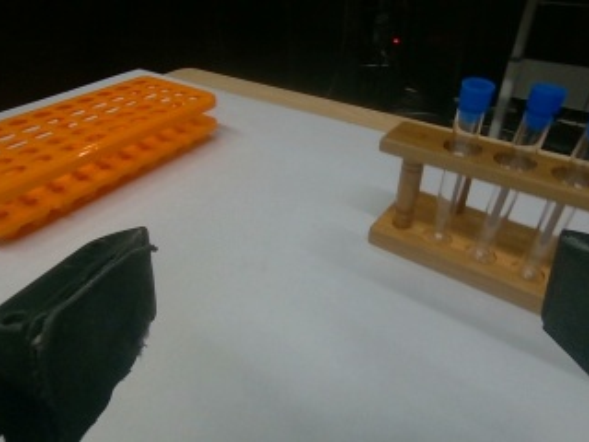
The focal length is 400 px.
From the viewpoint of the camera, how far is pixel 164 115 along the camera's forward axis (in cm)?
38.2

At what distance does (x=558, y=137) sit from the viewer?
5.731 ft

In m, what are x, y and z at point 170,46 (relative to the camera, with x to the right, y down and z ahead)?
(-0.461, -0.648, 1.496)

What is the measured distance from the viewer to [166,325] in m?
0.244

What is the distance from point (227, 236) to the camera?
0.310 meters

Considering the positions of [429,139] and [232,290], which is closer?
[429,139]

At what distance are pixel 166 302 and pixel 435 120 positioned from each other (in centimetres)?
197.1

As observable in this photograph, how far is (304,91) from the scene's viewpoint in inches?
64.49

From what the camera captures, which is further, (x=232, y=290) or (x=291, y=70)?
(x=291, y=70)

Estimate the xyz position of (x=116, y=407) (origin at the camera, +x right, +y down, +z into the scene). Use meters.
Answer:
(-0.089, 0.094, 0.204)

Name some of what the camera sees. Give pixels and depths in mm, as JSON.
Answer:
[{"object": "wooden rack", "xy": [525, 175], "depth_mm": 207}]

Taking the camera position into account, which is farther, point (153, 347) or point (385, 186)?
point (385, 186)

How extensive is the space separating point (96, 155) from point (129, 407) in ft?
0.698

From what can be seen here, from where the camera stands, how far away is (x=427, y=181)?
362mm

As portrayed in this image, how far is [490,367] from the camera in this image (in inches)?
8.35

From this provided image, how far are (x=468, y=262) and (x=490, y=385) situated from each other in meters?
0.080

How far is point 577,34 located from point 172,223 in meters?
1.816

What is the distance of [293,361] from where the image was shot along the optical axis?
0.220m
